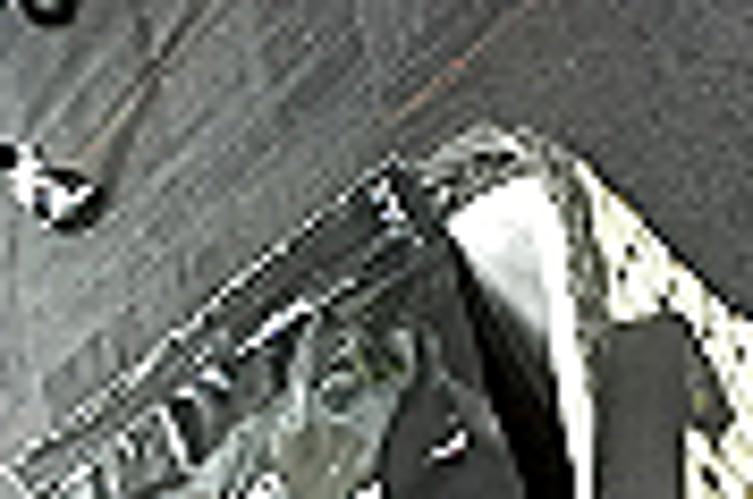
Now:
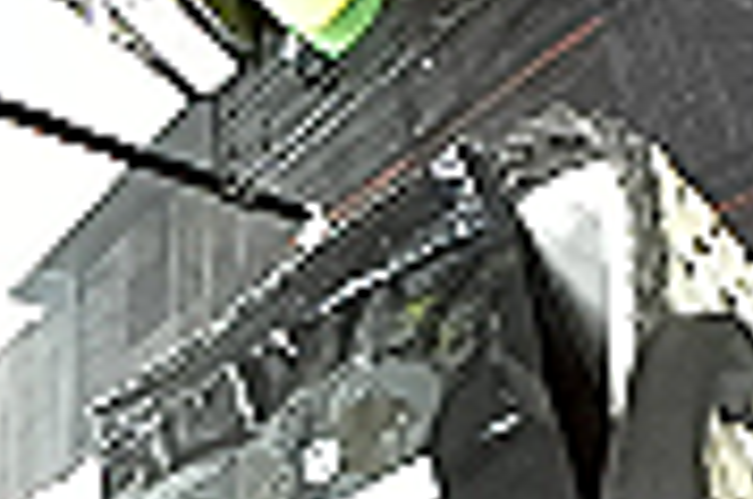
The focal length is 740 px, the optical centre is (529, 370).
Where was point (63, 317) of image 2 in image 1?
out of view
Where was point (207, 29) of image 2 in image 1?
out of view
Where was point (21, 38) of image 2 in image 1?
out of view
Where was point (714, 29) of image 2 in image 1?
out of view
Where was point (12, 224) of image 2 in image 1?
out of view
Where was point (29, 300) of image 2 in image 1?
out of view
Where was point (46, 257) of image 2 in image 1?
out of view
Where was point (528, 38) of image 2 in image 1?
out of view
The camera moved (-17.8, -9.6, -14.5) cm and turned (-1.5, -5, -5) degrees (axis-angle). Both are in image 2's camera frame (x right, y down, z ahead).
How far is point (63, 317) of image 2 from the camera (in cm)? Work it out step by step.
Match in image 1: out of view, so can't triangulate
Depth ≈ 183.4 cm
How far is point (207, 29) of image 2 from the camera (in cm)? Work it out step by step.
Match in image 1: out of view, so can't triangulate
Depth ≈ 88.3 cm
